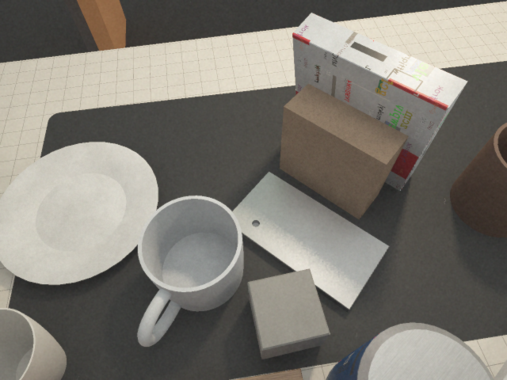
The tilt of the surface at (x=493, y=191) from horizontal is 90 deg.
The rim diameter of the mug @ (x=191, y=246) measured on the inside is 7.2cm.
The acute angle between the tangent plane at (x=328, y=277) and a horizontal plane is 0 deg.
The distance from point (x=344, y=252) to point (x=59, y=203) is 27.9cm.
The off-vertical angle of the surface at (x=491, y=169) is 0 deg.
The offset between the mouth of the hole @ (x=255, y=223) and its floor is 0.6cm.
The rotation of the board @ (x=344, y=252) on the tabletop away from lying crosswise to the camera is 38 deg.
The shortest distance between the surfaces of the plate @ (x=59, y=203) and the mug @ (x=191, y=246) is 2.0cm.
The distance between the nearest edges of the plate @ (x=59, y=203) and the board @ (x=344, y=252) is 6.5cm.
